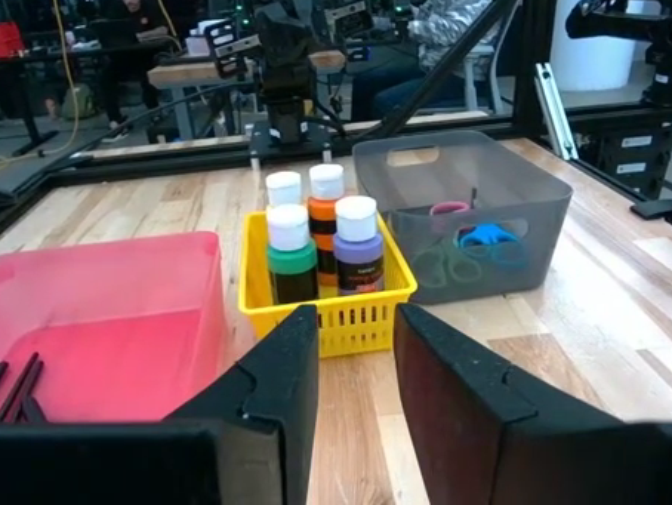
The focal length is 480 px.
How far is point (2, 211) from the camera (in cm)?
60.8
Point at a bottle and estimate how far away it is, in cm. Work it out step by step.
Position in the image: (360, 243)
Endpoints: (333, 245), (382, 245)
Span in pixels = 382 - 333 = 49 px
Physical span ≈ 3.2 cm
Depth = focal length · physical span / span in pixels = 480 · 3.2 / 49 = 31.3 cm
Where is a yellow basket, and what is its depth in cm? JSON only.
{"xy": [355, 317], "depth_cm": 31.2}
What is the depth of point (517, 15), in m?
0.67
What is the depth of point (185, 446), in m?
0.04
